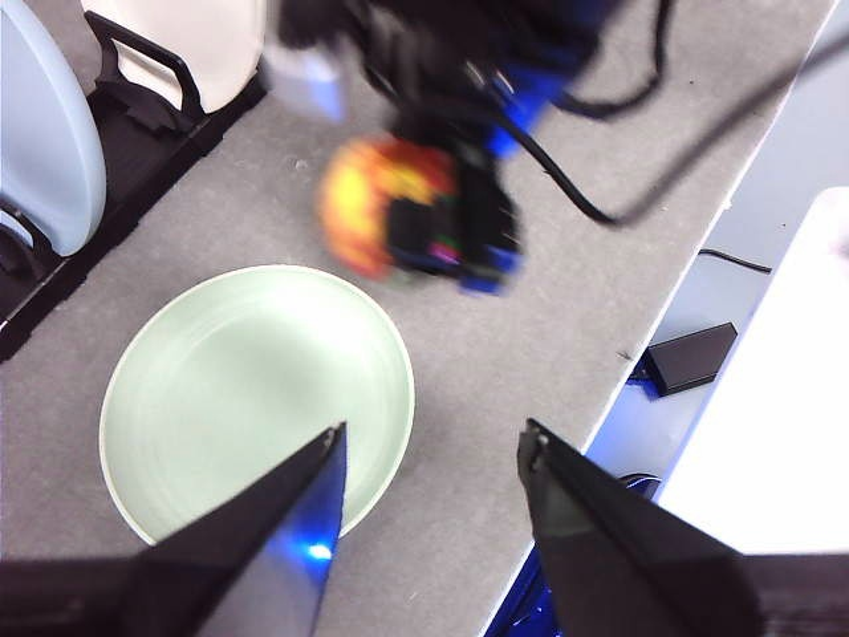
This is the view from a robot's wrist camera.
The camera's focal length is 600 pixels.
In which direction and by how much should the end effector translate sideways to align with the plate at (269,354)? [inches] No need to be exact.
5 in left
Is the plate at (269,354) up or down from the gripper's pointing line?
down
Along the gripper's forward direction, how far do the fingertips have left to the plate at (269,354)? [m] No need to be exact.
0.28 m
